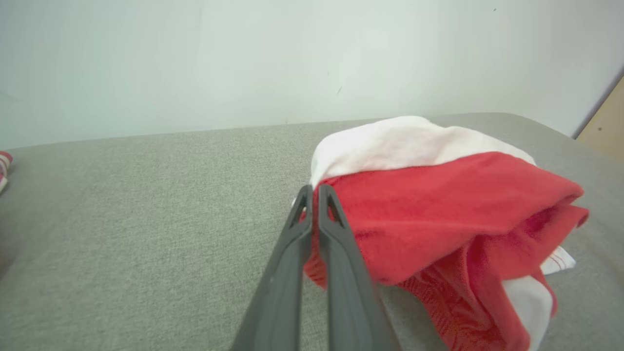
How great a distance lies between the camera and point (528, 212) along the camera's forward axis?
109mm

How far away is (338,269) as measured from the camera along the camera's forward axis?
0.066 metres

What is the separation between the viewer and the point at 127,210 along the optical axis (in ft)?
0.591

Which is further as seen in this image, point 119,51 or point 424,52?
point 424,52

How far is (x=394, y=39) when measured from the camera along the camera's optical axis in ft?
1.627

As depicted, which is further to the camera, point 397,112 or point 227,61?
point 397,112

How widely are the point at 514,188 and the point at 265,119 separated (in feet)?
1.446

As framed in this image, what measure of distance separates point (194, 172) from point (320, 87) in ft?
1.140

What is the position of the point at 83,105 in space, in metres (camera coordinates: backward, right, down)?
(-0.372, -0.371, -0.103)

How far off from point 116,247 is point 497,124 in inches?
24.19

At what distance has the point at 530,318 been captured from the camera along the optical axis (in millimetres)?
106

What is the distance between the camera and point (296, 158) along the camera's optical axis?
0.869 ft

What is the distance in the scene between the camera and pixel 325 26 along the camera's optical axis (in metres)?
0.436

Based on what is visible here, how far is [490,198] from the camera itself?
0.374 feet

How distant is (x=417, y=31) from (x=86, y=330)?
64.2 centimetres

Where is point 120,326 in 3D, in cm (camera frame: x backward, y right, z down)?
(-11.8, -9.9, 8.3)

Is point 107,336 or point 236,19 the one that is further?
point 236,19

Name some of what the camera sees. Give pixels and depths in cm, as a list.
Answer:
- garment (438, 204): 11.2 cm
